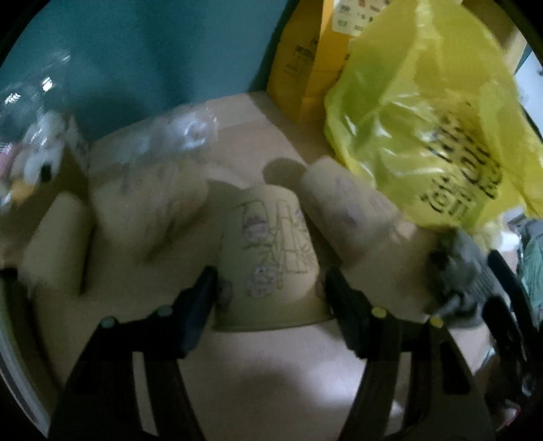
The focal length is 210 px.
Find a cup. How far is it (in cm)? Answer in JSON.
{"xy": [270, 285], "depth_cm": 8.5}
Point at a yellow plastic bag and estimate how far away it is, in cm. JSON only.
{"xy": [425, 117], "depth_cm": 12.9}
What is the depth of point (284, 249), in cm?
9.6
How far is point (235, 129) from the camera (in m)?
0.22
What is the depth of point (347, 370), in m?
0.14
